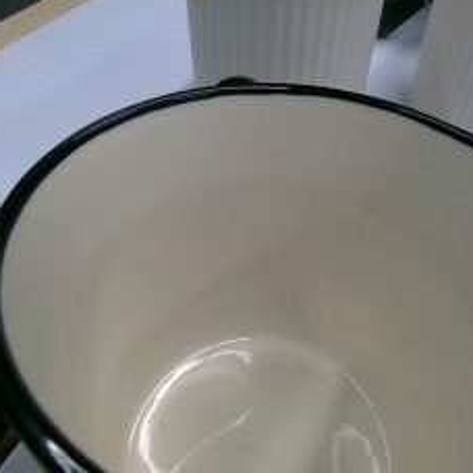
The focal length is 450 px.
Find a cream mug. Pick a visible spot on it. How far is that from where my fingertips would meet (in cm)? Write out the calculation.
Where the fingertips would meet: at (266, 253), depth: about 11.4 cm
Cream mug: at (281, 28), depth: about 17.0 cm
Ahead = object depth - fingertip depth = 17.0 - 11.4 = 5.6 cm
Right of the fingertips: about 1.0 cm
Down from the fingertips: about -8.2 cm
Straight-line distance = sqrt(ahead^2 + right^2 + down^2) = sqrt(5.6^2 + 1.0^2 + (-8.2)^2) = 10.0 cm
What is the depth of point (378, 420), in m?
0.12
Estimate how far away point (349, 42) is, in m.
0.18
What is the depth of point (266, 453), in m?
0.11
